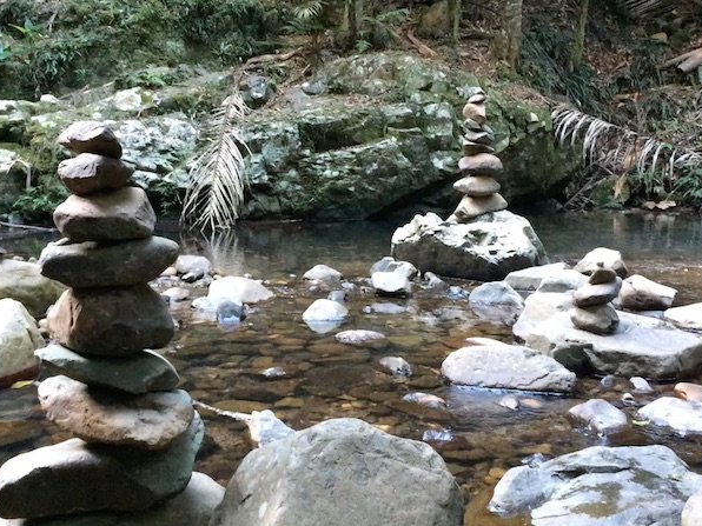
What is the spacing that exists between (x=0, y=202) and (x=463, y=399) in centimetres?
852

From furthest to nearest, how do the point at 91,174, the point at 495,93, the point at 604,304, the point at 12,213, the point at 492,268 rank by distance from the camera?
the point at 495,93, the point at 12,213, the point at 492,268, the point at 604,304, the point at 91,174

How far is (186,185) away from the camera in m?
10.4

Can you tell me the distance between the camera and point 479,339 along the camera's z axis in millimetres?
4914

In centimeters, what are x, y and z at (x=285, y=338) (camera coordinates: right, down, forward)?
(-41, 48, 491)

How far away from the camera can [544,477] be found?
9.20ft

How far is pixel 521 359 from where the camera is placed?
13.5 ft

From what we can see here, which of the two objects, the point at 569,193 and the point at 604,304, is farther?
the point at 569,193

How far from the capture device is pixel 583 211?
12.9 metres

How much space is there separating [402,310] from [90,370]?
3577mm

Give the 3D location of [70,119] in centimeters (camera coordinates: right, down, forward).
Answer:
(-397, -203, 1087)

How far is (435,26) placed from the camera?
14.4 metres

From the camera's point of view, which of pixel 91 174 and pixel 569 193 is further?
pixel 569 193

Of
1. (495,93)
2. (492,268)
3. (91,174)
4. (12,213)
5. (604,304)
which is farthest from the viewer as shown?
(495,93)

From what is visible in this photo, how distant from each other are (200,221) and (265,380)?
632 cm

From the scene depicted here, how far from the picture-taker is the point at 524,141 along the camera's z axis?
12083 millimetres

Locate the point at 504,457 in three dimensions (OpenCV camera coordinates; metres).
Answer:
(0.62, 0.78, 3.17)

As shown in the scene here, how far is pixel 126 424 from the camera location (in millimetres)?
2322

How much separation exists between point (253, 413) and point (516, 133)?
9372mm

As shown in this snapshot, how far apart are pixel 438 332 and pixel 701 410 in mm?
1877

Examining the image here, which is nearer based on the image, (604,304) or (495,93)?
(604,304)

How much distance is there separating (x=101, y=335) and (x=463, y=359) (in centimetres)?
225

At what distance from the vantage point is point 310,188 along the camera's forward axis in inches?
432
